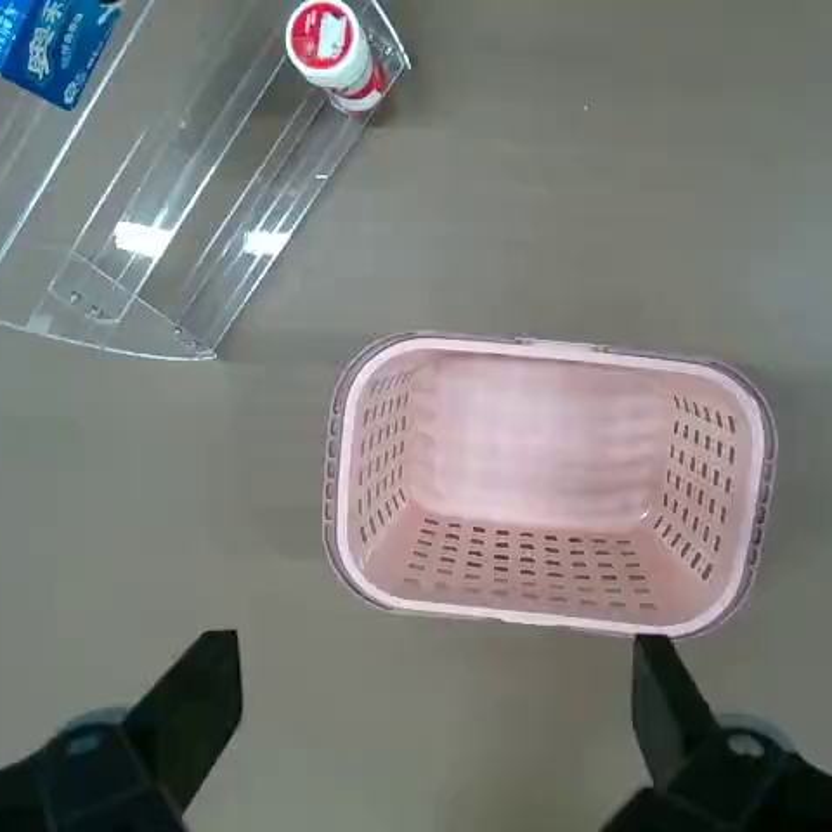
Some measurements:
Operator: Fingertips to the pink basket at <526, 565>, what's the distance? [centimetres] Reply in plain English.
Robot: The gap is 41.1 centimeters.
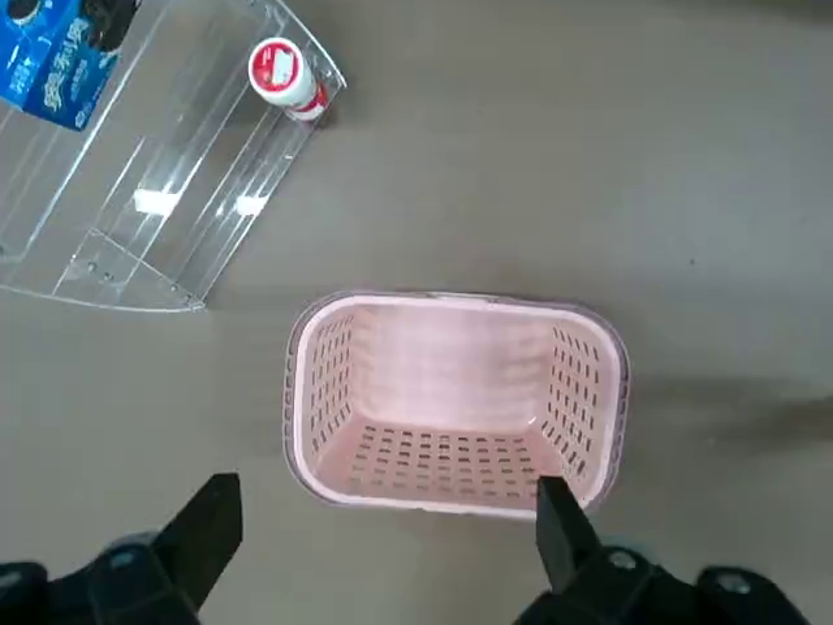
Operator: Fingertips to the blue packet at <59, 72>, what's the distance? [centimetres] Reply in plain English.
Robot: The gap is 38.2 centimeters.
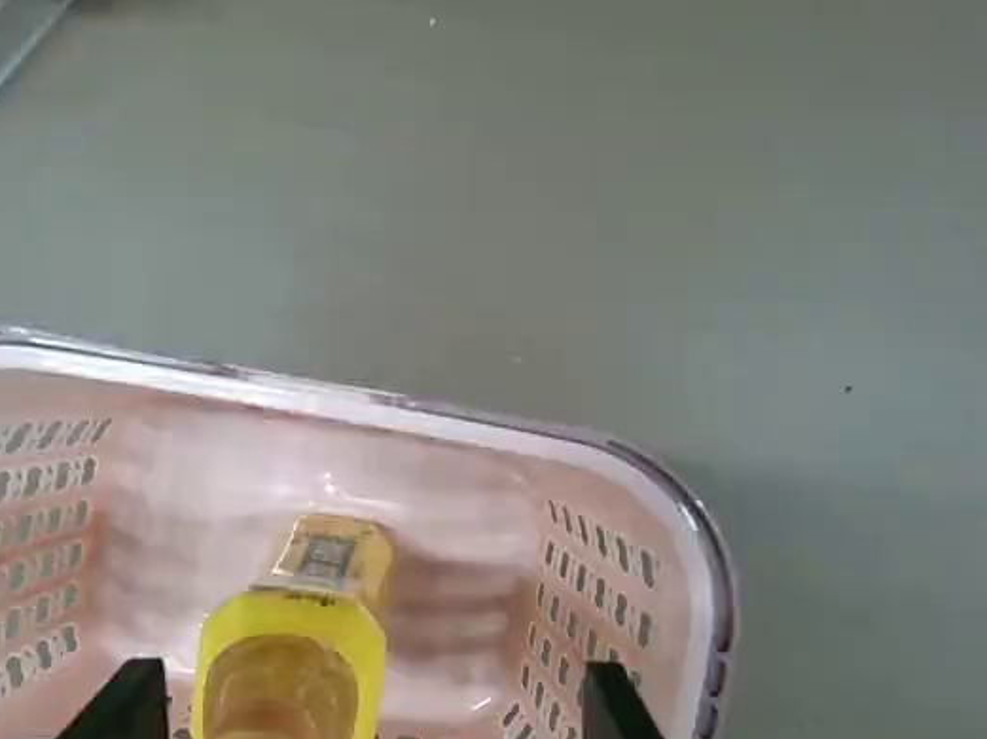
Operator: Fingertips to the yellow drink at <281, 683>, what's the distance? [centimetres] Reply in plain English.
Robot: The gap is 6.5 centimeters.
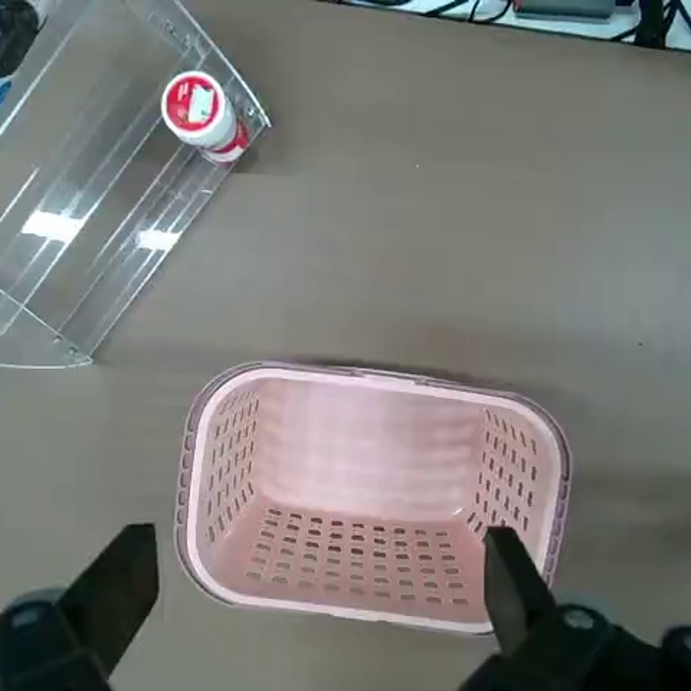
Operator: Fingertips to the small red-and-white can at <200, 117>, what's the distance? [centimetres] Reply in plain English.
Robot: The gap is 40.4 centimeters.
